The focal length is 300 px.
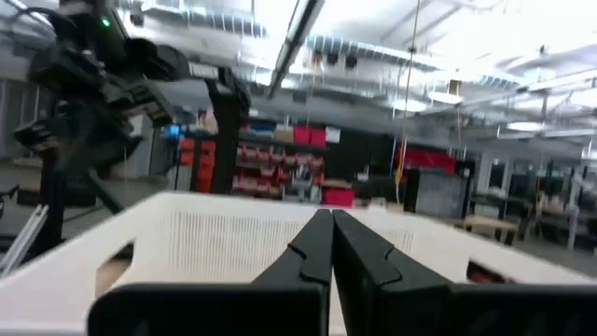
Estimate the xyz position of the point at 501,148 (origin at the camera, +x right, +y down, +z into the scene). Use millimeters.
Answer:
(3351, -350, 4969)

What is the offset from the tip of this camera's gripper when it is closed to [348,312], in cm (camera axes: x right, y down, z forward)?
(0.2, 1.9, -3.0)

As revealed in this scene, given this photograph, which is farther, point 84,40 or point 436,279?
point 84,40

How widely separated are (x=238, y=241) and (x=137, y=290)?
37.3 cm

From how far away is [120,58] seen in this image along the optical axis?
1.270ft

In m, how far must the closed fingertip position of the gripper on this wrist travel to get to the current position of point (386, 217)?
0.345

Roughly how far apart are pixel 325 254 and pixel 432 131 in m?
5.426

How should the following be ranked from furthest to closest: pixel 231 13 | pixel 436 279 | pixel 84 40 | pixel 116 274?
pixel 231 13
pixel 116 274
pixel 84 40
pixel 436 279

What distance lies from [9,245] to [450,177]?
276.4 cm

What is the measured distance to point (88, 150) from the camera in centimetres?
32.8

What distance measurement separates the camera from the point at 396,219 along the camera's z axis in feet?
1.419

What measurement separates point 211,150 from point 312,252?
8.619 ft

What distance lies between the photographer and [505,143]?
16.301ft

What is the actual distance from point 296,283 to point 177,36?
15.934 feet

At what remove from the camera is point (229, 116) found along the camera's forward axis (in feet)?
2.347

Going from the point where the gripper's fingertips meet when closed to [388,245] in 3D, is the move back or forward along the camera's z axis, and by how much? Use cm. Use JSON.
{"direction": "back", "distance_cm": 3.5}

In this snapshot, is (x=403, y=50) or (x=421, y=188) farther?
(x=403, y=50)

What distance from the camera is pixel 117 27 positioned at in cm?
38.5

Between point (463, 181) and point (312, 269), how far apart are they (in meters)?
2.929

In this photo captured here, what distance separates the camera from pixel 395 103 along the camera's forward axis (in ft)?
16.221

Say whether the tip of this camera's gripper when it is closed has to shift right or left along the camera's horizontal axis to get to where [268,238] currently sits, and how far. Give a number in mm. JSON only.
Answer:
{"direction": "left", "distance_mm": 53}

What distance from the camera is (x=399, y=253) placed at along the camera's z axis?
0.227ft

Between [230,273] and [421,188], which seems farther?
[421,188]

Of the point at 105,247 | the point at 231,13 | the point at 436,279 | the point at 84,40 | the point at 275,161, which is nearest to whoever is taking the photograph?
the point at 436,279

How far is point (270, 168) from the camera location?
2.351 metres

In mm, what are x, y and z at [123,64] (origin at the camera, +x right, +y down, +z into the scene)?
(-234, -139, 396)

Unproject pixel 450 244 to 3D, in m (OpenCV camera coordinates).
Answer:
(0.179, 0.088, 0.356)
